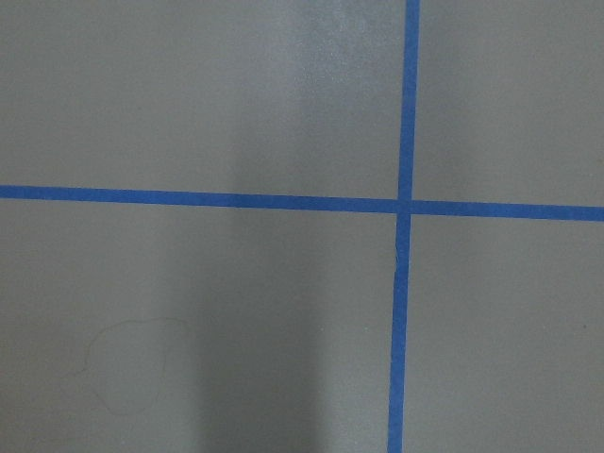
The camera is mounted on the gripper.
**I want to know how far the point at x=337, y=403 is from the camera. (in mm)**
It's 313 millimeters away.

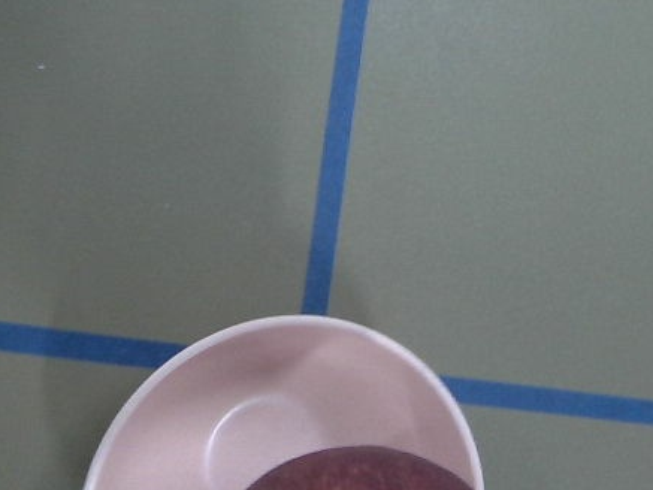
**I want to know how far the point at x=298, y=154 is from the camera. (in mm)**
It's 263 millimeters away.

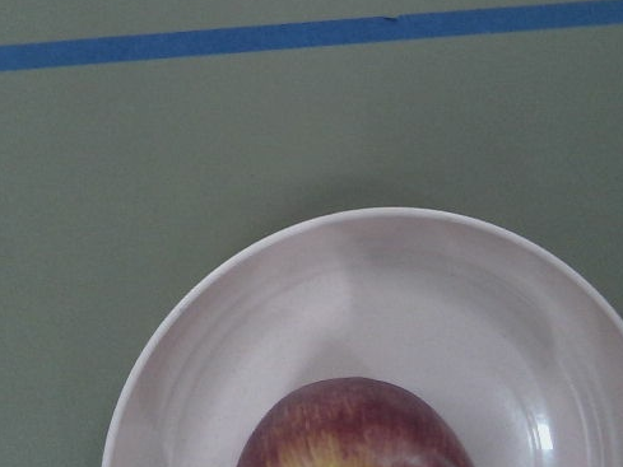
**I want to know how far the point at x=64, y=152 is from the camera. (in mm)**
It's 227 millimeters away.

